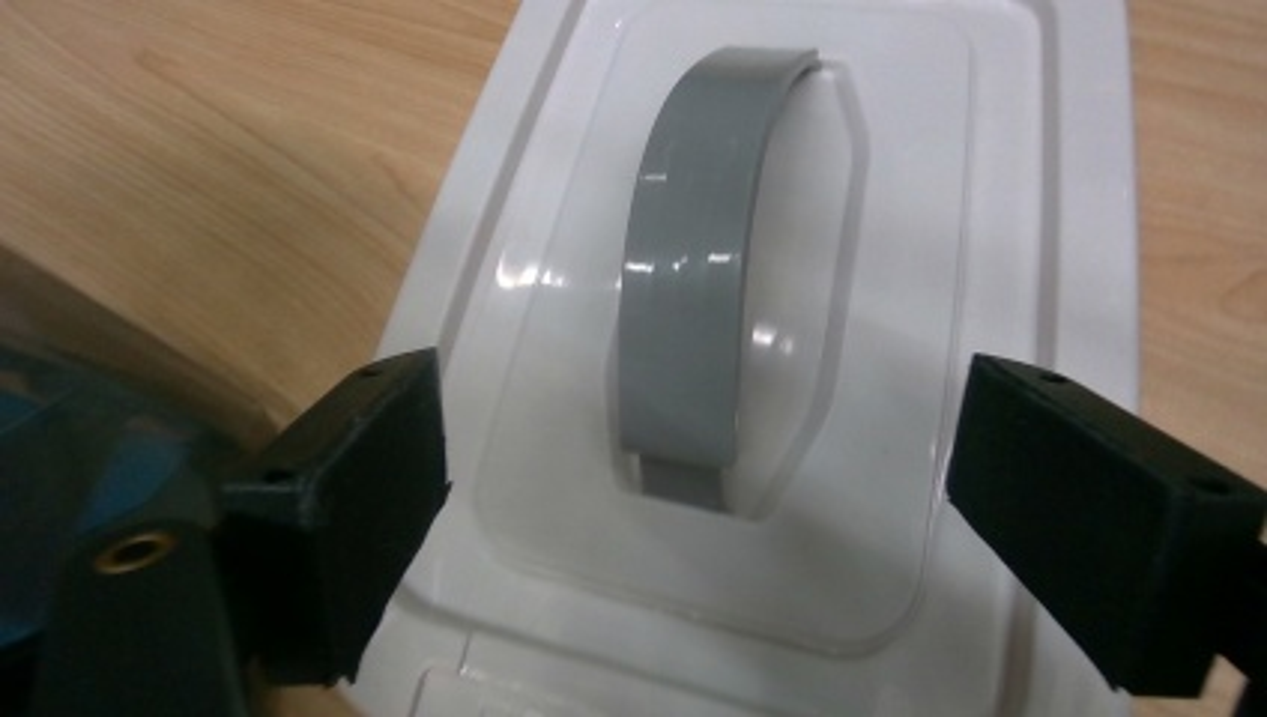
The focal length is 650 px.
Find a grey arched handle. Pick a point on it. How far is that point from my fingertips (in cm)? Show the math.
Where the fingertips would meet: at (683, 395), depth ≈ 11.2 cm
Grey arched handle: at (679, 330), depth ≈ 12.3 cm
Forward = object depth - fingertip depth = 12.3 - 11.2 = 1.1 cm
Right of the fingertips ≈ 0.0 cm
Down from the fingertips ≈ -1.2 cm
Straight-line distance = √(forward² + right² + down²) = √(1.1² + 0.0² + (-1.2)²) = 1.6 cm
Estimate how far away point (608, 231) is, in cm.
18.0
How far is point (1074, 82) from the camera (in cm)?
17.5
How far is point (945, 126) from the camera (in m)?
0.176
